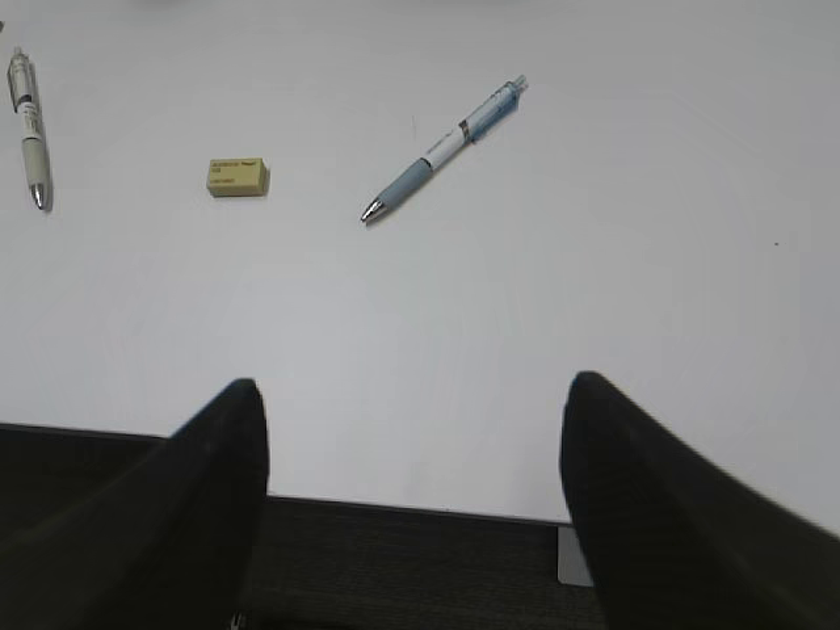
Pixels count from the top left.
- How far from the camera would you say the eraser is?
- About 38.6 cm
- Checking: how far is the blue pen from my camera right now?
- About 39.0 cm
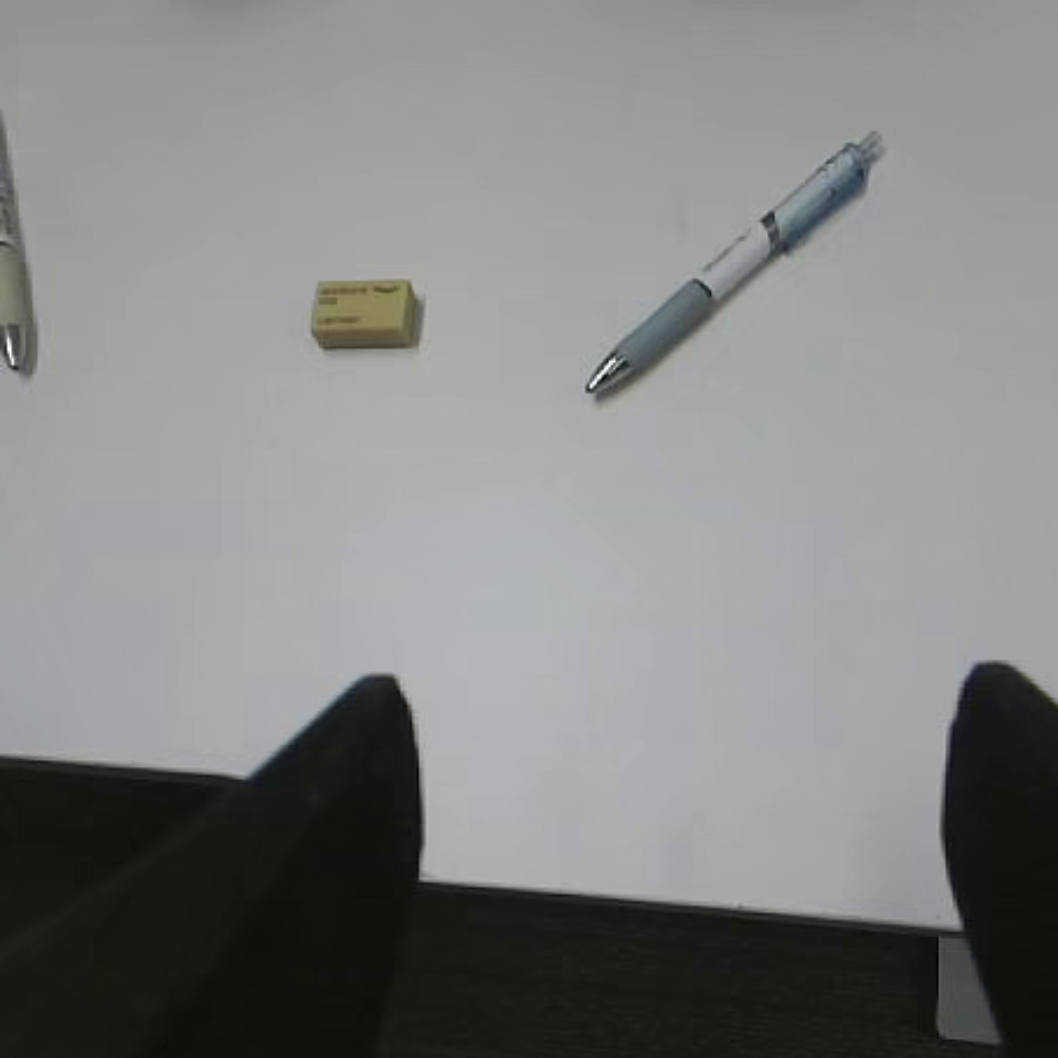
- How far from the camera would you say the blue pen is?
- About 38.9 cm
- Checking: how far is the eraser from my camera right now?
- About 38.6 cm
